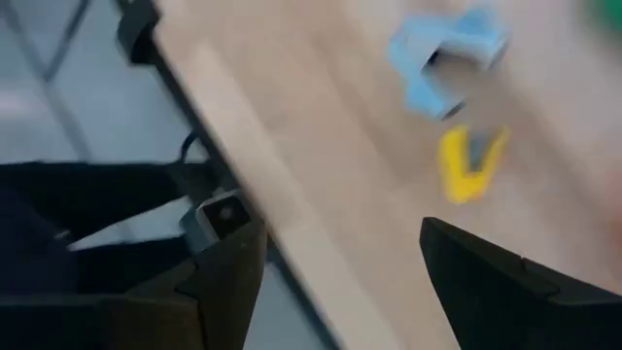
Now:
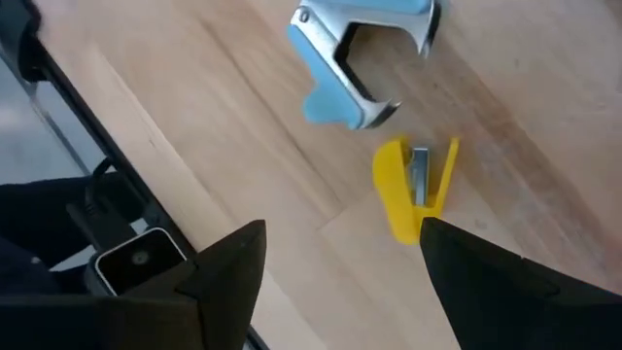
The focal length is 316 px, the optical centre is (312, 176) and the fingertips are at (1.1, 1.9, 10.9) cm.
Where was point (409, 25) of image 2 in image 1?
[484, 47]
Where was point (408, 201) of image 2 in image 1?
[460, 175]
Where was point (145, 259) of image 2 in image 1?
[229, 214]
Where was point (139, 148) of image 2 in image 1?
[230, 128]
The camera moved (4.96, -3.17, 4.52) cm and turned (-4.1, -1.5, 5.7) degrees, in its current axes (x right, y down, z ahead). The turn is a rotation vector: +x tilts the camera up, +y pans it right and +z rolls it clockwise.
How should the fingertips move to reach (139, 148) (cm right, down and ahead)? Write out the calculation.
Match in image 1: (230, 128)
Lens distortion: small
Corrected for the turn = (230, 128) rotated by (4.1, 1.5, -5.7) degrees = (232, 113)
Parallax in x = 232 − 139 = 93 px
Pixels from centre = 232 − 312 = -80 px
Depth = (focal length × move right − pixels from centre × move ahead) / parallax = (316 × 4.96 − (-80) × 4.52) / 93 = (1567.36 − (-361.6)) / 93 = 1928.96 / 93 = 20.7 cm
Right of the camera = (x − centre x) × depth / focal length = (139 − 312) × 20.7 / 316 = -11.3 cm
Down from the camera = (y − centre y) × depth / focal length = (148 − 176) × 20.7 / 316 = -1.8 cm
Offset = (right, down, depth) − fingertips = (-11.3, -1.8, 20.7) − (1.1, 1.9, 10.9) = (-12.4, -3.7, 9.8) cm
Between the fingers? no
